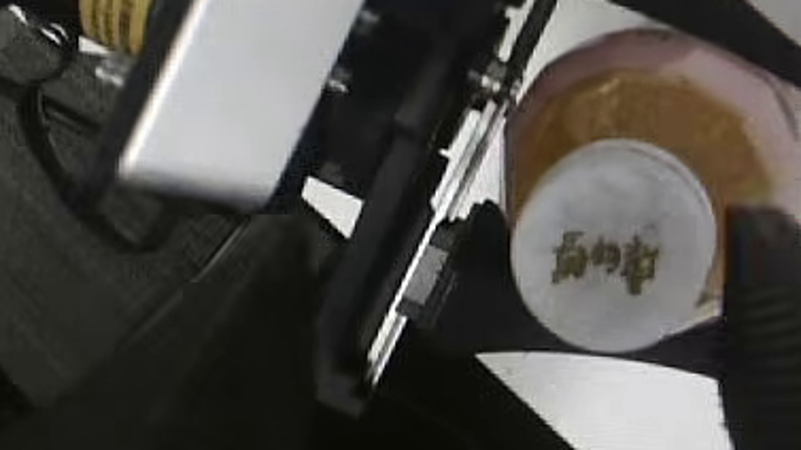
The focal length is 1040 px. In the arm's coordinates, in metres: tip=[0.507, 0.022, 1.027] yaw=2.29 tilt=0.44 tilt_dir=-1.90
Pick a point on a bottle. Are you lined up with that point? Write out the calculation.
Bottle: pixel (629, 272)
Spot straight below the gripper: (565, 236)
Error right in the picture ~ 0.009 m
Error up in the picture ~ -0.005 m
Picture right, in the arm's axes = (cos(yaw), sin(yaw)) = (cos(2.29), sin(2.29)) = (-0.659, 0.752)
Picture up, in the arm's axes = (-sin(yaw), cos(yaw)) = (-0.752, -0.659)
Move = error right * picture right + error up * picture up = 0.009 * (-0.659, 0.752) + (-0.005) * (-0.752, -0.659) = (-0.002, 0.010) m
New position = tip + move = (0.507, 0.022) + (-0.002, 0.010) = (0.505, 0.032) m
Length of the move = sqrt((-0.002)**2 + 0.010**2) = 0.010 m
Lined up (within 0.02 m)? 0.010 < 0.02, so yes
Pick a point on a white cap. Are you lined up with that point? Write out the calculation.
White cap: pixel (615, 230)
Spot straight below the gripper: (565, 236)
Error right in the picture ~ 0.007 m
Error up in the picture ~ 0.000 m
Picture right, in the arm's axes = (cos(yaw), sin(yaw)) = (cos(2.29), sin(2.29)) = (-0.659, 0.752)
Picture up, in the arm's axes = (-sin(yaw), cos(yaw)) = (-0.752, -0.659)
Move = error right * picture right + error up * picture up = 0.007 * (-0.659, 0.752) + 0.000 * (-0.752, -0.659) = (-0.005, 0.005) m
New position = tip + move = (0.507, 0.022) + (-0.005, 0.005) = (0.502, 0.027) m
Length of the move = sqrt((-0.005)**2 + 0.005**2) = 0.007 m
Lined up (within 0.02 m)? 0.007 < 0.02, so yes
